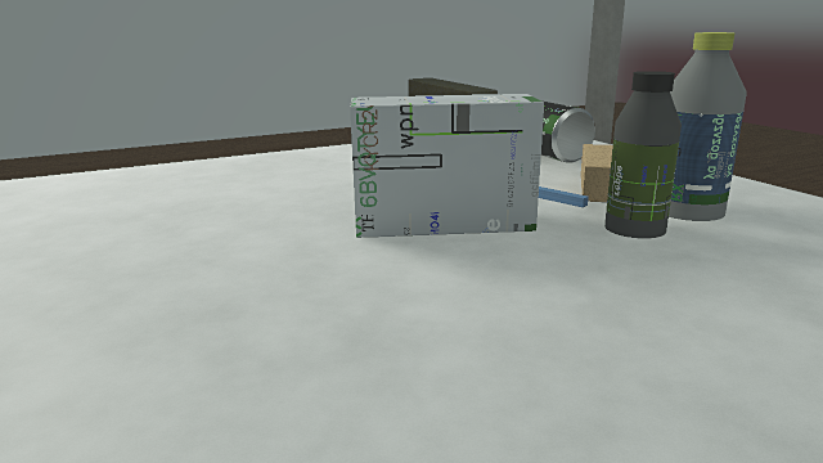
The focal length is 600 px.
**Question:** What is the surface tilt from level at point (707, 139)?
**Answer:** 90°

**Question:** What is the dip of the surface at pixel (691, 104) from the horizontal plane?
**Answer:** 90°

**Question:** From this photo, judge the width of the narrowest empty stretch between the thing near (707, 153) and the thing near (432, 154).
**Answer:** 122 mm

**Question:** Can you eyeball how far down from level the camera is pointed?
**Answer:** 20°

